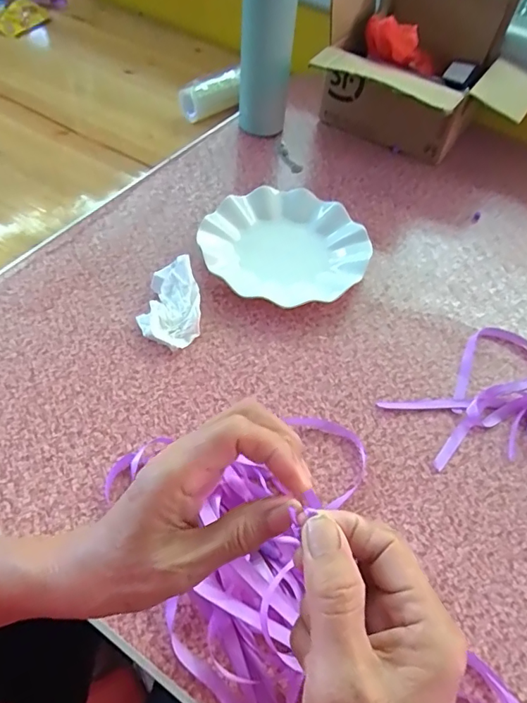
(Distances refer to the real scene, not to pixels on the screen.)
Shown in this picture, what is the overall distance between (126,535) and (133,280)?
0.337m

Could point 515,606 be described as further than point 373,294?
No

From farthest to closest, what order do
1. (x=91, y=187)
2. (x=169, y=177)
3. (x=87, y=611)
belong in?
1. (x=91, y=187)
2. (x=169, y=177)
3. (x=87, y=611)

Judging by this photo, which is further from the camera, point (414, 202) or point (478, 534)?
point (414, 202)

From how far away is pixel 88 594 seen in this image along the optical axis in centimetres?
23.4

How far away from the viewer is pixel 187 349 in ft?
1.522

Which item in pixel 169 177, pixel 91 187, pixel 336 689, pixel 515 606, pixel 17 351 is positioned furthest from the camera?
pixel 91 187

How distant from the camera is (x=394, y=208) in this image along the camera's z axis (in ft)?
2.006

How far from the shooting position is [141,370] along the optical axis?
448 millimetres

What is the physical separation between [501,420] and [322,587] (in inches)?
12.46

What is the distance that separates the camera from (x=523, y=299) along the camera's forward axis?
0.534 metres

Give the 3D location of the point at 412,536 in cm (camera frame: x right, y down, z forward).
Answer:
(11.8, 14.6, 37.7)

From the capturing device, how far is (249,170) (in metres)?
0.637

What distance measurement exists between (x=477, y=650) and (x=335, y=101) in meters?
0.670

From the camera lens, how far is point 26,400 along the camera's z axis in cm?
42.0

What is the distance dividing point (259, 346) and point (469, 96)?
0.429 m

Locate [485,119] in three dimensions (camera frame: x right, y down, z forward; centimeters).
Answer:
(34.1, -35.7, 73.0)

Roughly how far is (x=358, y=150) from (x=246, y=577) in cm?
58.3

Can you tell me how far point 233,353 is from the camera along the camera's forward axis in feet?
1.524

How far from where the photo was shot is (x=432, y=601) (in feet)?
0.654

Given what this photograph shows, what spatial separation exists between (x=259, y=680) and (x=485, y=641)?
0.534 ft

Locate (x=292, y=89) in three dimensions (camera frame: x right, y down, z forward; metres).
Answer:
(0.046, -0.410, 0.743)

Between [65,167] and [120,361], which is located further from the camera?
[65,167]
